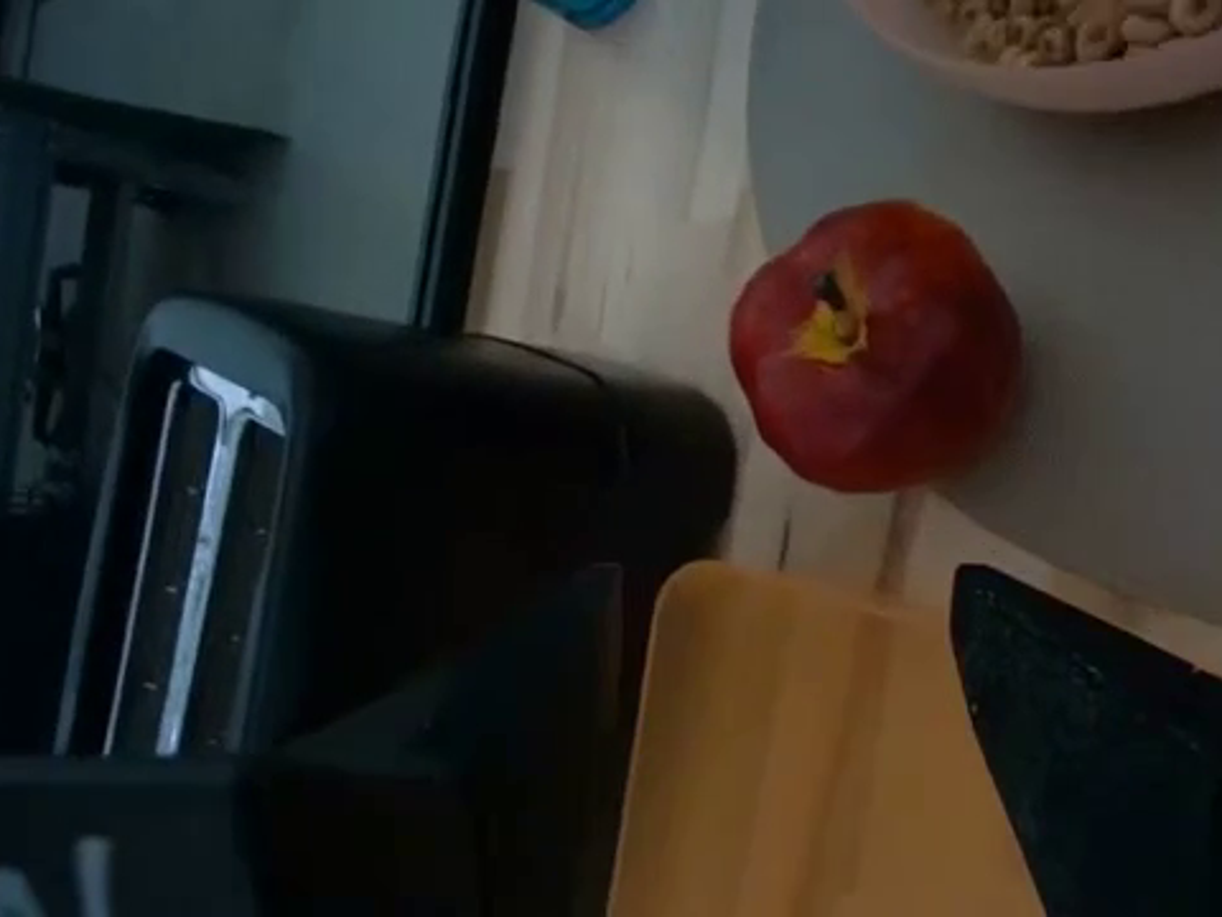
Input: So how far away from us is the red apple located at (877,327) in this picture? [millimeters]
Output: Looking through the camera, the red apple located at (877,327) is about 193 mm away.
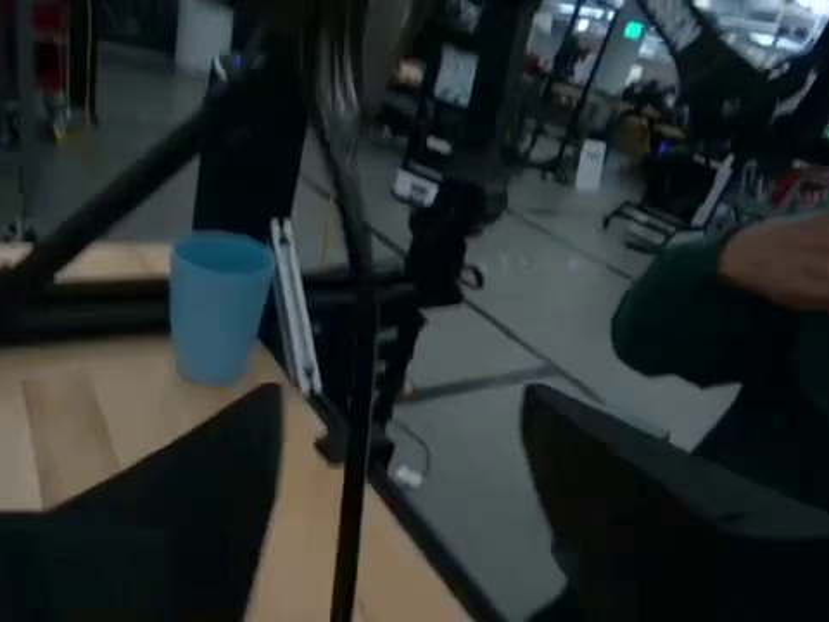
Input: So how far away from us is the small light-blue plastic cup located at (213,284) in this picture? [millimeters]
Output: Looking through the camera, the small light-blue plastic cup located at (213,284) is about 409 mm away.
